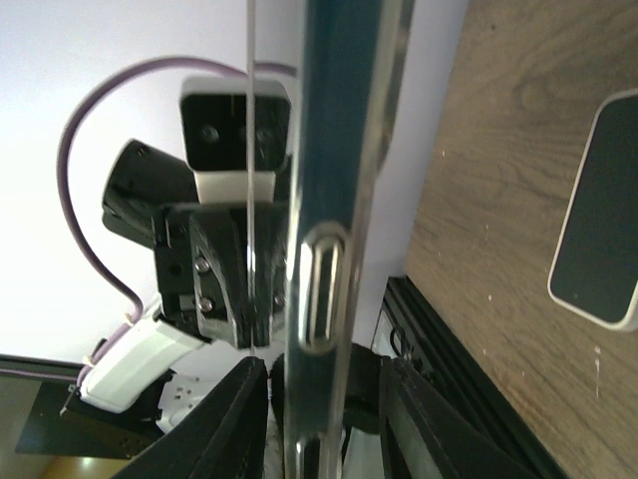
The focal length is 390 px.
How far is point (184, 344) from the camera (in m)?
0.368
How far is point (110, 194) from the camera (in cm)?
26.0
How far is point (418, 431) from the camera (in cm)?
6.5
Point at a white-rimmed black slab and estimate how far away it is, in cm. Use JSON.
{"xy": [598, 214], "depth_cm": 26.5}
